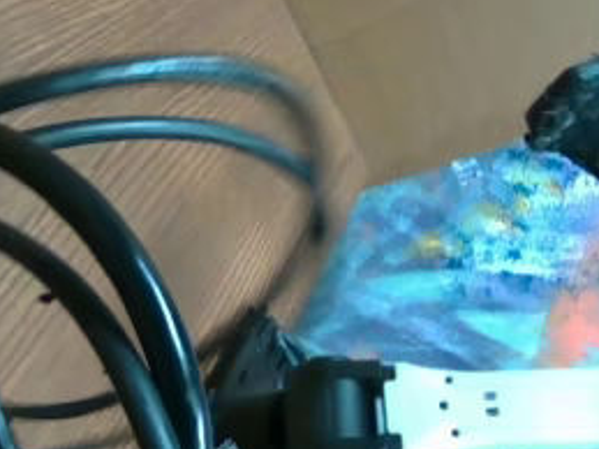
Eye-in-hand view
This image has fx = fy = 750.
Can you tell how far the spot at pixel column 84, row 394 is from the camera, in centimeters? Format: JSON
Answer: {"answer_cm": 51.1}
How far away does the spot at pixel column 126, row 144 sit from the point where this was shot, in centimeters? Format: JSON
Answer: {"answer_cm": 62.3}
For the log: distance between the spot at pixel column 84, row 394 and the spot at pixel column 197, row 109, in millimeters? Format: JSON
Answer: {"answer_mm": 322}
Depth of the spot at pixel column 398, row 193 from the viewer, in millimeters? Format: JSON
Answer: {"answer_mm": 1087}
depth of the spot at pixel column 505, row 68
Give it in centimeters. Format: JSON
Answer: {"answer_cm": 94.9}
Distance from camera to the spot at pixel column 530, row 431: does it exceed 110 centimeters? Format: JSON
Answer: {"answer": false}
